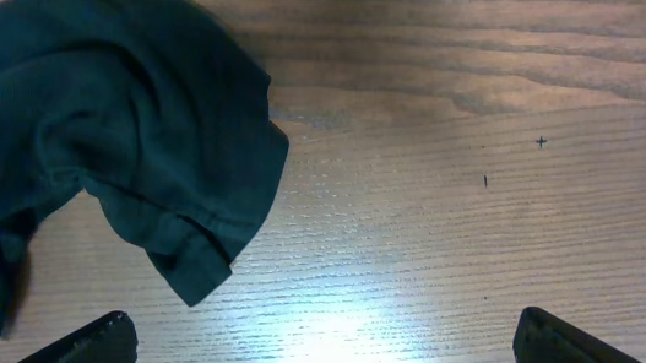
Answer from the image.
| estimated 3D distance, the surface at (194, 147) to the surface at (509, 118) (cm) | 17.0 |
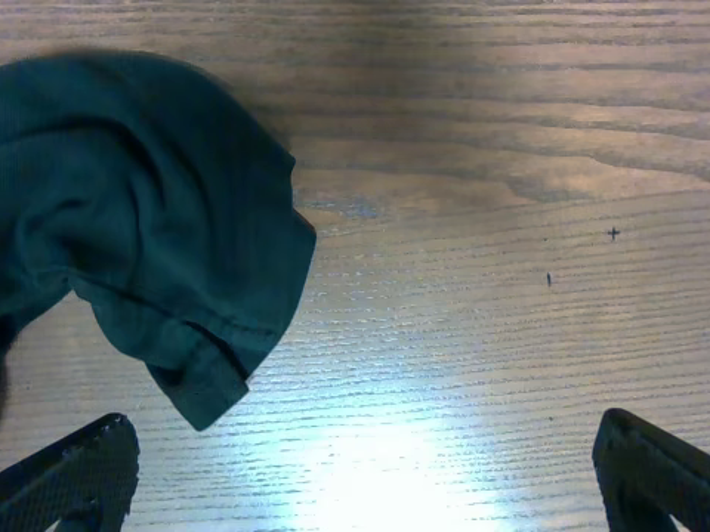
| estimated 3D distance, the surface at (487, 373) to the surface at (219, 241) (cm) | 13.5 |
